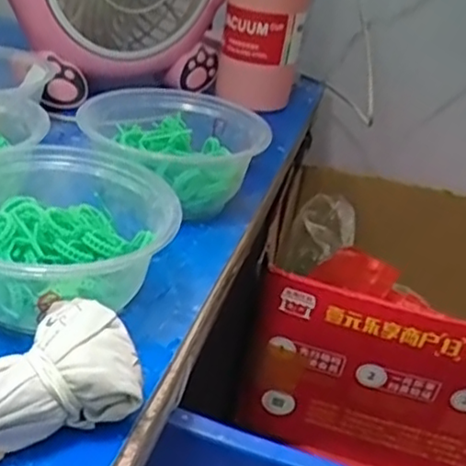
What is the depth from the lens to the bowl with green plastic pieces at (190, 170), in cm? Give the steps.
Opposite edges: (86, 100), (220, 212)
Physical size across the line of sight ≈ 12.9 cm
Apparent size = sqrt((220 - 86)^2 + (212 - 100)^2) = 175 px
Focal length ≈ 660 px
Depth = focal length * physical size / apparent size = 660 * 12.9 / 175 = 48.7 cm
